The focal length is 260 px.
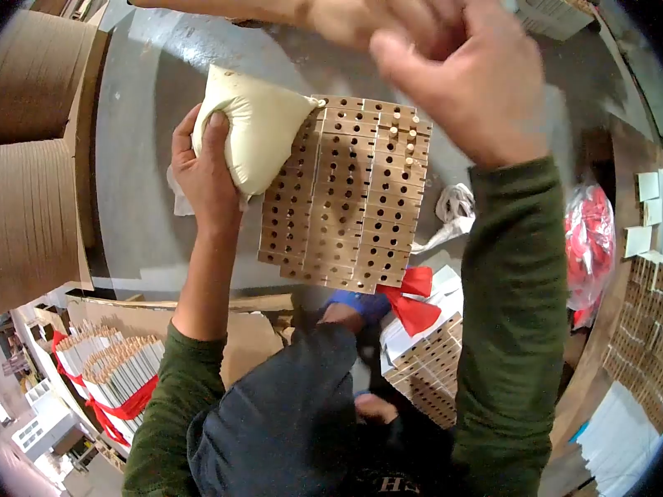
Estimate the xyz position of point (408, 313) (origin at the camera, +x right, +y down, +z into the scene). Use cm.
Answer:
(10.7, 9.0, 33.4)

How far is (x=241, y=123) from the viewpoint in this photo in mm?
195

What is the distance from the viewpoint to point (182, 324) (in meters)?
0.26

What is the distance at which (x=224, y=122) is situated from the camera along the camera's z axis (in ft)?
0.65

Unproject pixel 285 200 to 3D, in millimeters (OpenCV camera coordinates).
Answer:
(-54, -57, 293)

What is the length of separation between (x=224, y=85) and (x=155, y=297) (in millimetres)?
651

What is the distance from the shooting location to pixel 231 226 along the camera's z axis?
25.0cm

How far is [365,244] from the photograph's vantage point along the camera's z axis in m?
0.29

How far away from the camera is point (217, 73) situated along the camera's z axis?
0.19 m

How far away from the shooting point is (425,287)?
33.9 centimetres

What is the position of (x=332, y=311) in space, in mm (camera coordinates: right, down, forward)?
(3, 120, 478)

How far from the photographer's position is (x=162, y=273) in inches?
23.25

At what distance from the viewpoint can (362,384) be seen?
550mm
